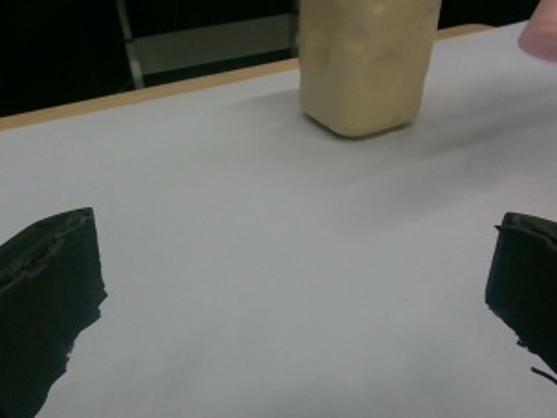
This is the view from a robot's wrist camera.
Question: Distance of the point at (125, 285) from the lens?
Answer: 8.0 inches

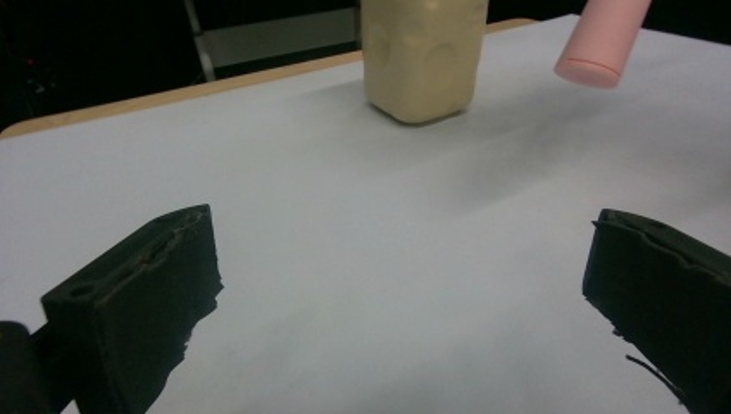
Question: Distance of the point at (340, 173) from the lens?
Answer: 10.7 inches

